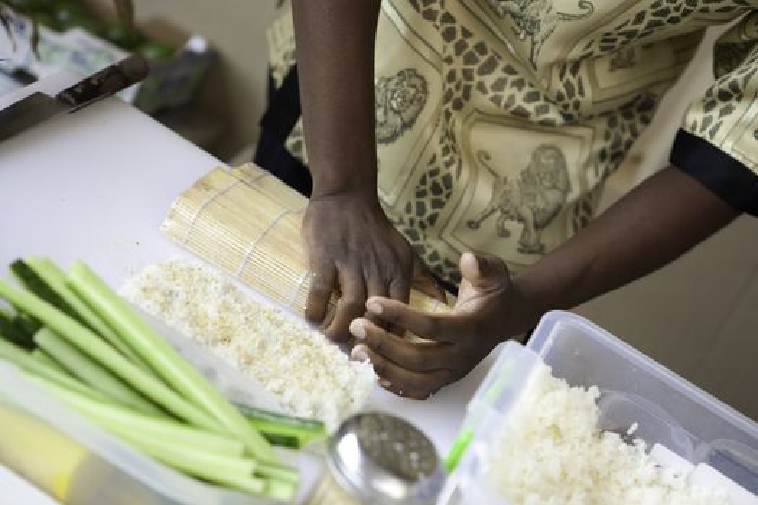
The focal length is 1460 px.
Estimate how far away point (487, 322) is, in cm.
112.7
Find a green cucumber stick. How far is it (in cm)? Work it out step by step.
Position in the image: (145, 423)
Edges: (35, 380), (243, 452)
Size in the image = √((243 - 35)² + (452 - 380)²) = 220 px
Actual size ≈ 13.2 cm
Distance = focal length · actual size / size in the image = 1460 · 13.2 / 220 = 87.6 cm
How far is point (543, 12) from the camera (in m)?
1.18
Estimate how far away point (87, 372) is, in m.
0.89
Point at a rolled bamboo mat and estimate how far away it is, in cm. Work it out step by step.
Position in the image: (251, 233)
Edges: (179, 195), (439, 310)
Size in the image = √((439 - 179)² + (310 - 195)²) = 284 px
Actual size ≈ 22.1 cm
Distance = focal length · actual size / size in the image = 1460 · 22.1 / 284 = 113.6 cm
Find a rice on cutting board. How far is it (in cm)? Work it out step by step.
Position in the image: (254, 338)
Edges: (142, 271), (364, 404)
Size in the image = √((364 - 142)² + (404 - 271)²) = 259 px
Actual size ≈ 18.5 cm
Distance = focal length · actual size / size in the image = 1460 · 18.5 / 259 = 104.3 cm
